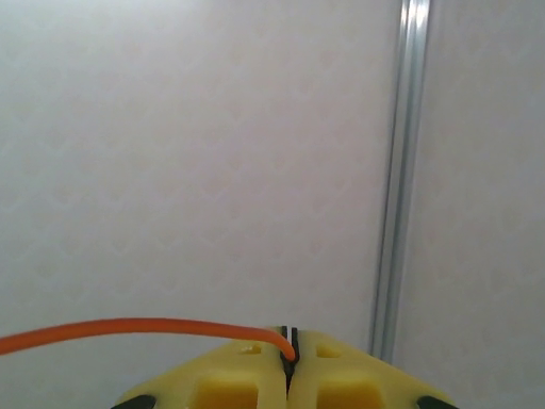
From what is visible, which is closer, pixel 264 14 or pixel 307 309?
pixel 264 14

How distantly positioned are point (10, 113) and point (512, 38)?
570 millimetres

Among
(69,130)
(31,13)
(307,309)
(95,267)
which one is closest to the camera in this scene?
(31,13)

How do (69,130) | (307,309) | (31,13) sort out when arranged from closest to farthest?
(31,13)
(69,130)
(307,309)

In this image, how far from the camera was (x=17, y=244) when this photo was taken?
549mm

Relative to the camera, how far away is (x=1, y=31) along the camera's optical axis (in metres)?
0.467

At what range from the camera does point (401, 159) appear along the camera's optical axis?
620 mm

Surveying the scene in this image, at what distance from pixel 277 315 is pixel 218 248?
15.6cm

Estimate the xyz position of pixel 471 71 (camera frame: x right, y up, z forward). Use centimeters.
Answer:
(23.9, 16.0, 49.1)

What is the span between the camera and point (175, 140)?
1.817 ft

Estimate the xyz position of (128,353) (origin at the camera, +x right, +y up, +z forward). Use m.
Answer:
(-0.216, -0.222, 0.641)

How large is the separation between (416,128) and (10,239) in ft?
1.871

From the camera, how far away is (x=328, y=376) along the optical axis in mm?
71

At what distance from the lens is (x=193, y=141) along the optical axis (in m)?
0.560

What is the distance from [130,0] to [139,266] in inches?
13.62

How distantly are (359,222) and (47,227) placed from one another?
0.444 meters

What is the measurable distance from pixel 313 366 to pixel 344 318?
67.5 cm

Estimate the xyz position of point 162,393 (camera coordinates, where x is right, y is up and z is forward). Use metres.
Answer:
(-0.017, -0.029, 0.066)

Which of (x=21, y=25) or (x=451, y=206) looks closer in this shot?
(x=21, y=25)

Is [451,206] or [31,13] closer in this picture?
[31,13]

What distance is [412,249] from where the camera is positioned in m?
0.645

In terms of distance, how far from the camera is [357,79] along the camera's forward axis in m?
0.593

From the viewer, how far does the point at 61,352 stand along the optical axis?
24.19 inches
